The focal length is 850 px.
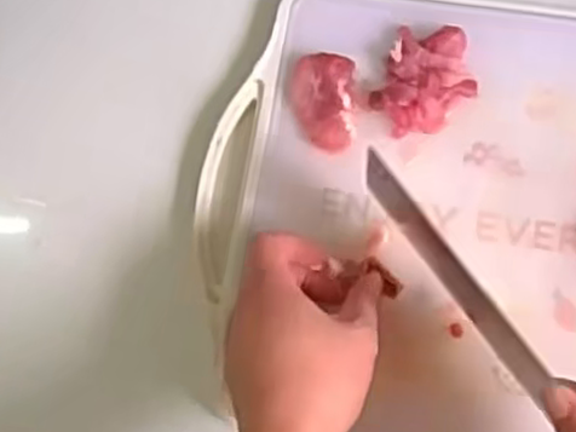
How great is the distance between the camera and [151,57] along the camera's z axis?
0.718m

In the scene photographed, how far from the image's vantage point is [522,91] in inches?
21.84

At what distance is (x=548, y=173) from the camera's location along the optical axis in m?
0.546

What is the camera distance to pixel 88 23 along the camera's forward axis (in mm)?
707

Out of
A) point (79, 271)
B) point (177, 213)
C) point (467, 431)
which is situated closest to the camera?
point (467, 431)

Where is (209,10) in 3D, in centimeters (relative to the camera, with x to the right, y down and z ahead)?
(-6.2, -16.9, 71.3)

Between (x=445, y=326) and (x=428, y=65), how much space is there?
17.4 cm

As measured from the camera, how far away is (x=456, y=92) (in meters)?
0.560

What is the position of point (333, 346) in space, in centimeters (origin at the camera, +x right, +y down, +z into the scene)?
(2.6, 7.3, 47.9)

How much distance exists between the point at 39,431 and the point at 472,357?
35.8cm

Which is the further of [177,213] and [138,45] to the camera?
[138,45]

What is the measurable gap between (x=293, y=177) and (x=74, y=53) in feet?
0.759

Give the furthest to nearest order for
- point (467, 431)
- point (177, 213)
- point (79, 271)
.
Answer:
1. point (79, 271)
2. point (177, 213)
3. point (467, 431)

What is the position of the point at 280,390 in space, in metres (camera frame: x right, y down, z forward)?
(-0.003, 0.093, 0.461)

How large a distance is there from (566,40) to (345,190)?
7.16 inches

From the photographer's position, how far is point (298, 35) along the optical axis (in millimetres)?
603

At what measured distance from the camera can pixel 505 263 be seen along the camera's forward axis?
1.800 ft

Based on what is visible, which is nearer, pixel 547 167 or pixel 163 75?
pixel 547 167

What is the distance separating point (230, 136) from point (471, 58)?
0.179m

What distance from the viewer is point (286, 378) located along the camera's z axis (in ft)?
1.521

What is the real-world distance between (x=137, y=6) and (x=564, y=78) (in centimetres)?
35.2

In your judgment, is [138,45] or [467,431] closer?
[467,431]

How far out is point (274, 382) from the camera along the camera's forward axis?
18.30 inches
